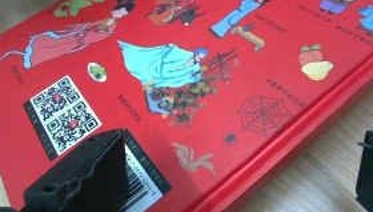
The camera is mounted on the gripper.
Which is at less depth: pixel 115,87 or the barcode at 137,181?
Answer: The barcode at 137,181.
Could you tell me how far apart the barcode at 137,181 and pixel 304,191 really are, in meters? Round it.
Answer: Somewhere around 0.07 meters.
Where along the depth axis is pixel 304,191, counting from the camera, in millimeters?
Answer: That's 117 millimeters.
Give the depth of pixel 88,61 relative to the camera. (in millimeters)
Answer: The camera is 153 millimeters from pixel 88,61.
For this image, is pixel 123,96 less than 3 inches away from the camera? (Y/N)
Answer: N.
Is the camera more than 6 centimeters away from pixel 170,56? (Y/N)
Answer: Y.
